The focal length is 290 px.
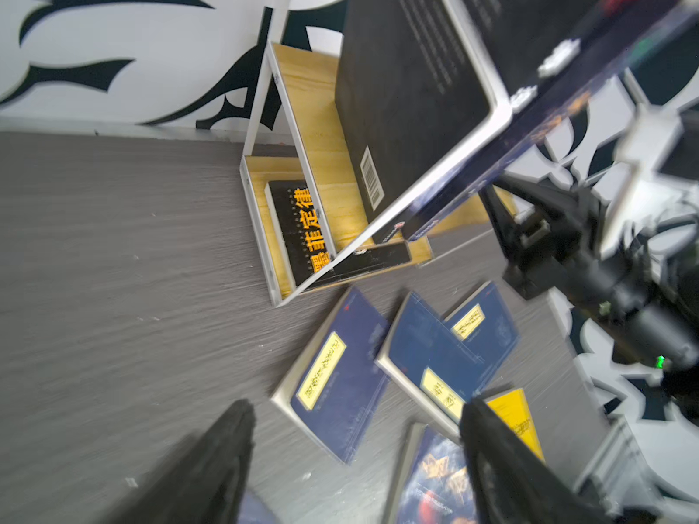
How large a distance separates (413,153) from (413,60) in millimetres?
44

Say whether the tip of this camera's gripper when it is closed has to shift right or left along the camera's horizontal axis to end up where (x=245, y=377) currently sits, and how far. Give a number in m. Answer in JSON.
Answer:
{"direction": "left", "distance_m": 0.128}

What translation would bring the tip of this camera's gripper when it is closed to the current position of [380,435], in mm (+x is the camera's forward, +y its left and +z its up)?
(331, -44, -184)

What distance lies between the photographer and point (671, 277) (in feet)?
0.698

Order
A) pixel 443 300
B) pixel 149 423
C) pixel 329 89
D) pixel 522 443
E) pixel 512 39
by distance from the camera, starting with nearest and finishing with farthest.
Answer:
pixel 522 443
pixel 512 39
pixel 329 89
pixel 149 423
pixel 443 300

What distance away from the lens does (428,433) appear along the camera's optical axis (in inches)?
17.17

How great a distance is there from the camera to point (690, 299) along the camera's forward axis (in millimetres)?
196

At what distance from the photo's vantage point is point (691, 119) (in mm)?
163

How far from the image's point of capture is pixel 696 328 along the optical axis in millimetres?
212

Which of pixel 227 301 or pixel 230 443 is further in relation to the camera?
pixel 227 301

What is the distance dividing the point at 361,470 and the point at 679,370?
0.346 metres

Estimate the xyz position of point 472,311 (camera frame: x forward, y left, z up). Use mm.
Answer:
(574, -244, -89)

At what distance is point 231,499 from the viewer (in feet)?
0.287

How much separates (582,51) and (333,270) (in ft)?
1.117

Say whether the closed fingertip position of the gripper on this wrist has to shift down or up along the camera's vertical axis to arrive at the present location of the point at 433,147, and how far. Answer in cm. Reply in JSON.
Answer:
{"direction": "up", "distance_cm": 10.3}

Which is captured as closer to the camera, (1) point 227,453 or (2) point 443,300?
(1) point 227,453

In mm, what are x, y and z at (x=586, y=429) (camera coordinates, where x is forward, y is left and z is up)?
(641, -518, -343)

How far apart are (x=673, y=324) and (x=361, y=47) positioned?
299 millimetres

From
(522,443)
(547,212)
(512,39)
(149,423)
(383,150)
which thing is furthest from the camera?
(149,423)

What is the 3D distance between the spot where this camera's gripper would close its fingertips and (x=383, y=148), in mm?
163

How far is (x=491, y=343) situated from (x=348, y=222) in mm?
466

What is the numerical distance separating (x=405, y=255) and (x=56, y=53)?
1.596 feet

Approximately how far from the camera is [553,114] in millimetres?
116

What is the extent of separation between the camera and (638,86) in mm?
592

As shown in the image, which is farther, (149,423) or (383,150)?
(149,423)

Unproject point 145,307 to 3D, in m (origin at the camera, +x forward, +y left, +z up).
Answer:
(0.339, 0.231, -0.047)

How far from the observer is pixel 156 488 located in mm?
62
